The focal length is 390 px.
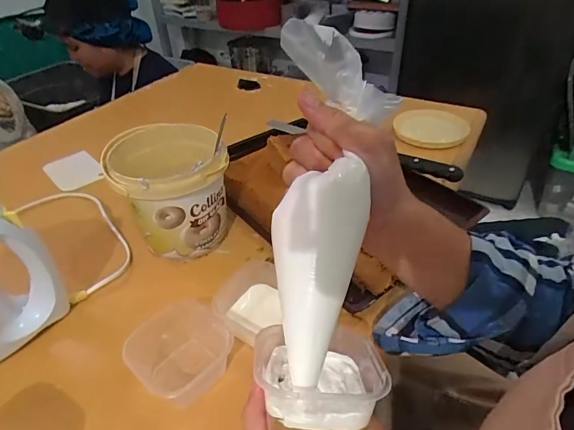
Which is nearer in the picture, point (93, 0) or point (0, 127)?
point (93, 0)

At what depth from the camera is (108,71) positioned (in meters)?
1.12

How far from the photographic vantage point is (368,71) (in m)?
2.24

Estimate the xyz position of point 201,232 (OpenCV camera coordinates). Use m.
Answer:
(-0.098, 0.020, 0.446)

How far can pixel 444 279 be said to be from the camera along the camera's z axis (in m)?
0.29

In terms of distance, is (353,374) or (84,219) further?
(84,219)

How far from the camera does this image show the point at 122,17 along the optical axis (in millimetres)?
1021

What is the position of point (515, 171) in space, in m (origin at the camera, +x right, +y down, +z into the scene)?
(1.046, -0.200, 1.775)

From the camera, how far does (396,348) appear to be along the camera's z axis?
33.1 cm

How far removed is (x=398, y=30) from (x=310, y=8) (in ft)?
1.68

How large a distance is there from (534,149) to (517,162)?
0.08 meters

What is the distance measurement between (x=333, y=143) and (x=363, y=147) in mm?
21

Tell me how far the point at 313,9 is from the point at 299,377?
2.29 meters

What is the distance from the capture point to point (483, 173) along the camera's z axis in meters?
1.83

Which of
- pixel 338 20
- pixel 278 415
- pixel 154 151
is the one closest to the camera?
pixel 278 415

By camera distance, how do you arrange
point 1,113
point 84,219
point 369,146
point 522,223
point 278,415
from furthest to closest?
point 1,113
point 522,223
point 84,219
point 369,146
point 278,415

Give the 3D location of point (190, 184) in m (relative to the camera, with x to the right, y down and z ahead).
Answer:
(-0.099, -0.032, 0.398)

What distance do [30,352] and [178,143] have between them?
0.27 metres

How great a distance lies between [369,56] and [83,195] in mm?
1846

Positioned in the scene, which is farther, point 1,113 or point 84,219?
point 1,113

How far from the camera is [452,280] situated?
0.933 ft

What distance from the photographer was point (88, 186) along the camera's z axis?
58.0 cm

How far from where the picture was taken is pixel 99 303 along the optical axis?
0.42 m
